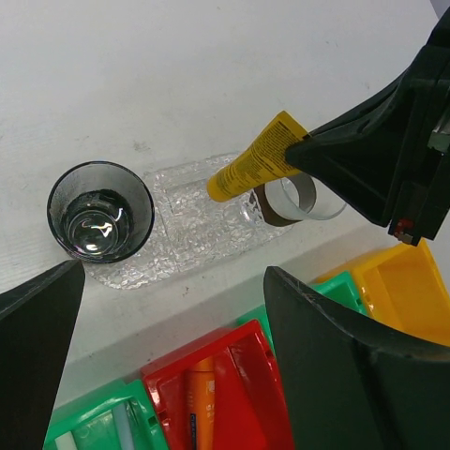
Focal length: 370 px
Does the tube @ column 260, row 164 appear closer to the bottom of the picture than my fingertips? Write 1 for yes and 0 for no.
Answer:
0
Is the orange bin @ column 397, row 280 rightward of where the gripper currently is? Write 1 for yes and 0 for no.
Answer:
1
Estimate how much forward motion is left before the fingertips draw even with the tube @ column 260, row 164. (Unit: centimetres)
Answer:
approximately 13.0 cm
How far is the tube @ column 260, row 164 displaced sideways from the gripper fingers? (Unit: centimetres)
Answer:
5.9 cm right
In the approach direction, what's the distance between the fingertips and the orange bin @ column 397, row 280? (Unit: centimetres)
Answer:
approximately 17.3 cm
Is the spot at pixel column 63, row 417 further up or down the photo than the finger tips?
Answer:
down
